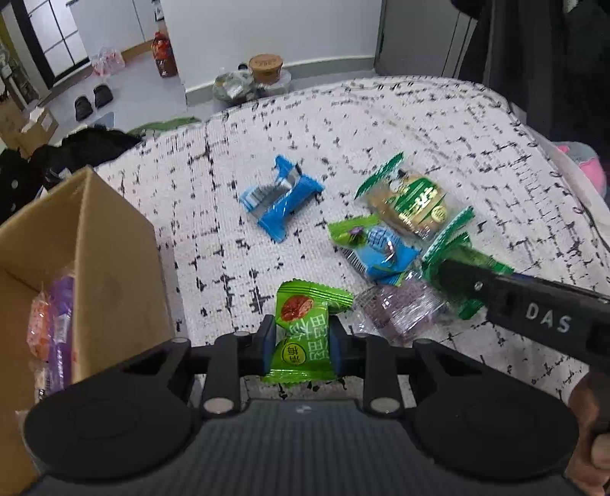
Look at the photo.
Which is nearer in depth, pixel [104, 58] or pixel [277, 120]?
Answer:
Pixel [277, 120].
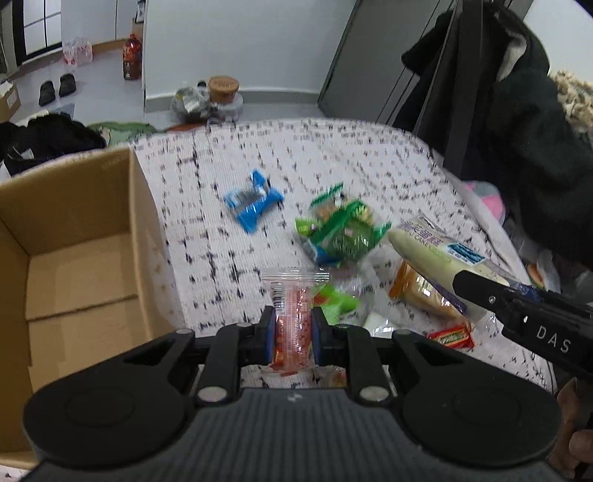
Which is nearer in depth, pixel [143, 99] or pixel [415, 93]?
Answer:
Pixel [415, 93].
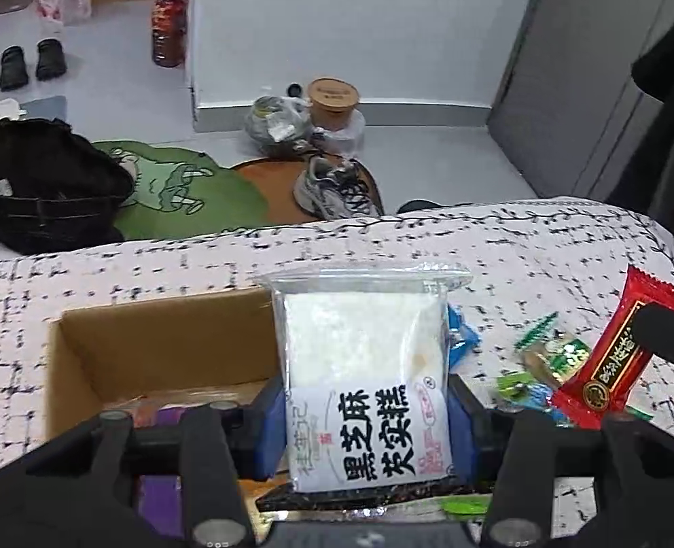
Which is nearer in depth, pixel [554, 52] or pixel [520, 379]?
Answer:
Pixel [520, 379].
